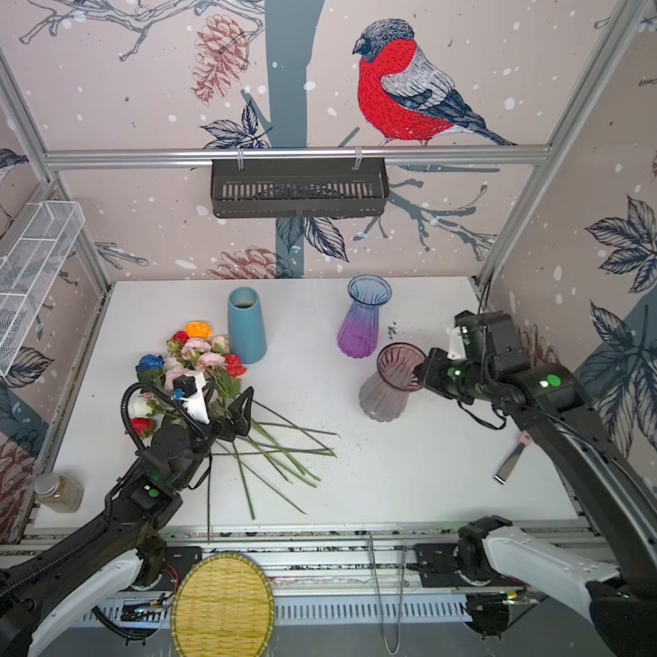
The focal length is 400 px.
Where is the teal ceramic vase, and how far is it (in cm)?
(248, 331), 93.3 cm
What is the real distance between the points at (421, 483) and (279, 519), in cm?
31.0
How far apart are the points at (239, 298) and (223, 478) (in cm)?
40.2
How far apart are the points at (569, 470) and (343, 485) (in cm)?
47.6
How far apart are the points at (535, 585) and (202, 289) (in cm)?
104.0
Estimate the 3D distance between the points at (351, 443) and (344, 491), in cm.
10.8
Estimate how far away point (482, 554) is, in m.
0.641
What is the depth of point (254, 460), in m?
0.886
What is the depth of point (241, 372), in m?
0.991
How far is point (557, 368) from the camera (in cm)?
49.6
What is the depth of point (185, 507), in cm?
82.9
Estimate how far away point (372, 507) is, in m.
0.827
